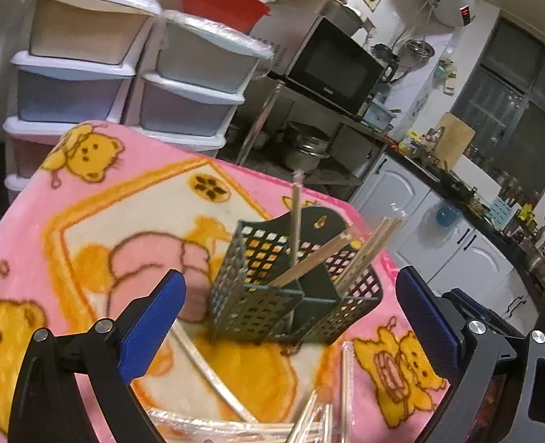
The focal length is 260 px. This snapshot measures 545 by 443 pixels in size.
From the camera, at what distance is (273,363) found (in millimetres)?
271

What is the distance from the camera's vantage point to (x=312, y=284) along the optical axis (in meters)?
0.298

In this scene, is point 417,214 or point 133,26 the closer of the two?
point 133,26

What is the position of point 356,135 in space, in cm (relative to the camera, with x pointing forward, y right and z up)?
(173.3, 60.4, 61.6)

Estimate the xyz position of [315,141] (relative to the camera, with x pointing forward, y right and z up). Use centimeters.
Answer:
(109.6, 19.1, 35.1)

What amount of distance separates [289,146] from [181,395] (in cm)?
107.9

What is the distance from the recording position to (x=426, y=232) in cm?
150.0

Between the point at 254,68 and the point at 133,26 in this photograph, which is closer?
the point at 133,26

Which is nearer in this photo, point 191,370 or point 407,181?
point 191,370

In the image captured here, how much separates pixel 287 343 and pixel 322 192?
1326 millimetres

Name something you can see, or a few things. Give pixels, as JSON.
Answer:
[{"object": "pink bear blanket", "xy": [35, 229]}, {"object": "dark green mesh utensil caddy", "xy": [254, 297]}]

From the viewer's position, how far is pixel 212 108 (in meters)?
0.711

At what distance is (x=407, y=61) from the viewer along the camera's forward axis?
151.8 centimetres

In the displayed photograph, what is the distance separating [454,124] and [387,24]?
0.983 metres

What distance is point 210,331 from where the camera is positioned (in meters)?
0.268

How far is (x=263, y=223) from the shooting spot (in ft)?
0.870

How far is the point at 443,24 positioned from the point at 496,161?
1246 millimetres

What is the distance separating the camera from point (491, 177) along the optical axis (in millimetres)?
1533
